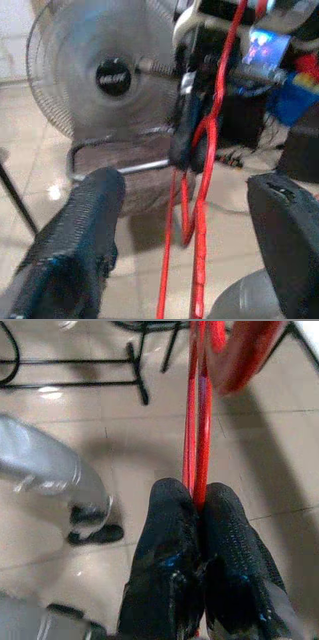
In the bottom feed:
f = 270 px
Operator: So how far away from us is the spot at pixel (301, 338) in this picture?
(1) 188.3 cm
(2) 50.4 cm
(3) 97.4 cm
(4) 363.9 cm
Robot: (2)
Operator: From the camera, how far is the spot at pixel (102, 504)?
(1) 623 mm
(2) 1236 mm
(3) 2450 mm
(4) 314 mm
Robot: (1)
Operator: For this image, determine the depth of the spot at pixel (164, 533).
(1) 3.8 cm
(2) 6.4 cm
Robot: (2)
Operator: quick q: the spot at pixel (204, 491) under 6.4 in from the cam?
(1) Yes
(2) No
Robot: (1)
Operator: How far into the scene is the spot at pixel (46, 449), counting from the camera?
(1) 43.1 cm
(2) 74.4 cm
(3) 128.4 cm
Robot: (1)
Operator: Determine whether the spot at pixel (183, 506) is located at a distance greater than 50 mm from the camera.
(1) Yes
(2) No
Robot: (1)
